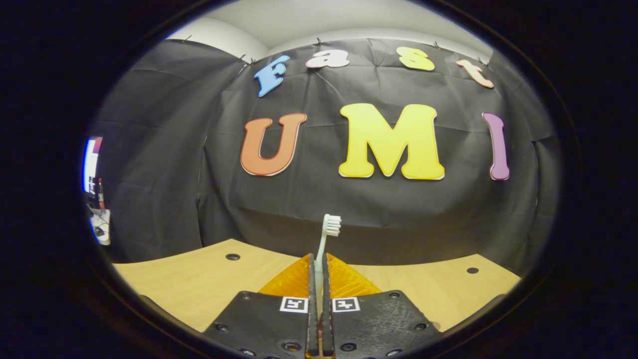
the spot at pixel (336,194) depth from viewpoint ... 53.6 centimetres.
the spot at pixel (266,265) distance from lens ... 47.1 centimetres.
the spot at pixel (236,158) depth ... 68.2 centimetres.
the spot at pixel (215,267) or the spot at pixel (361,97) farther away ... The spot at pixel (361,97).
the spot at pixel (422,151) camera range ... 45.7 centimetres.
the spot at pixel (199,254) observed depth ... 41.4 centimetres.
